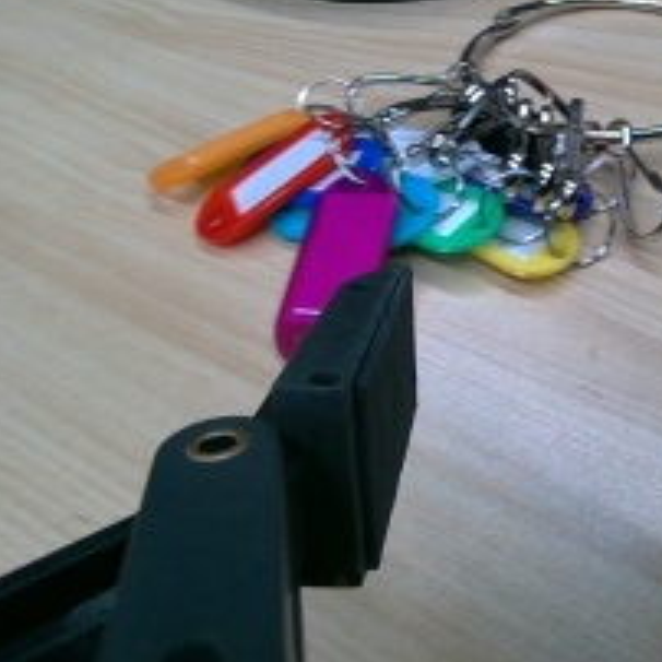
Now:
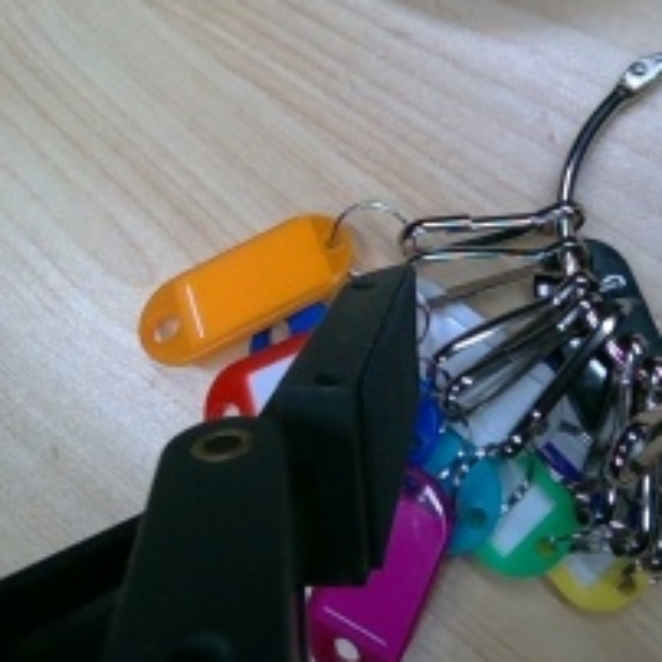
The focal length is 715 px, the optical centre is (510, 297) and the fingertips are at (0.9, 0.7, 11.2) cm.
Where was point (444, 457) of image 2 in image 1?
[388, 170]
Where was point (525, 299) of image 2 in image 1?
[448, 120]
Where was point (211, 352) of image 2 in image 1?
[205, 175]
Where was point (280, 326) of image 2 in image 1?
[262, 150]
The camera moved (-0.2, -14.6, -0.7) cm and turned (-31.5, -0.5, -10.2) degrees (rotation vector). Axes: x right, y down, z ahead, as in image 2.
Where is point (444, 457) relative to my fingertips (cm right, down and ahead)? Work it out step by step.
Same point in image 1: (388, 170)
Lens distortion: small
Without the rotation = (388, 170) rotated by (31.5, 0.5, 10.2) degrees = (432, -364)
Disparity in y = -364 - 457 = -821 px
Pixels from centre = -364 - 297 = -661 px
Depth = (focal length × move down - pixels from centre × move ahead) / disparity = (715 × (-14.6) - (-661) × (-0.7)) / (-821) = (-10439 - 462.7) / (-821) = -10901.7 / (-821) = 13.3 cm
Right of the camera = (x - centre x) × depth / focal length = (444 - 510) × 13.3 / 715 = -1.2 cm
Down from the camera = (y - centre y) × depth / focal length = (457 - 297) × 13.3 / 715 = 3.0 cm
From the fingertips = (right, down, depth) - fingertips = (-1.2, 3.0, 13.3) - (0.9, 0.7, 11.2) = (-2.1, 2.3, 2.1) cm
Between the fingers? no
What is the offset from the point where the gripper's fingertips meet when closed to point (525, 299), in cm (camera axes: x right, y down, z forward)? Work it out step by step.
Same point in image 1: (448, 120)
Lens distortion: small
Without the rotation = (448, 120) rotated by (31.5, 0.5, 10.2) degrees = (521, -438)
Disparity in y = -438 - 299 = -737 px
Pixels from centre = -438 - 297 = -735 px
Depth = (focal length × move down - pixels from centre × move ahead) / disparity = (715 × (-14.6) - (-735) × (-0.7)) / (-737) = (-10439 - 514.5) / (-737) = -10953.5 / (-737) = 14.9 cm
Right of the camera = (x - centre x) × depth / focal length = (525 - 510) × 14.9 / 715 = 0.3 cm
Down from the camera = (y - centre y) × depth / focal length = (299 - 297) × 14.9 / 715 = 0.0 cm
From the fingertips = (right, down, depth) - fingertips = (0.3, 0.0, 14.9) - (0.9, 0.7, 11.2) = (-0.6, -0.7, 3.7) cm
Between the fingers? no
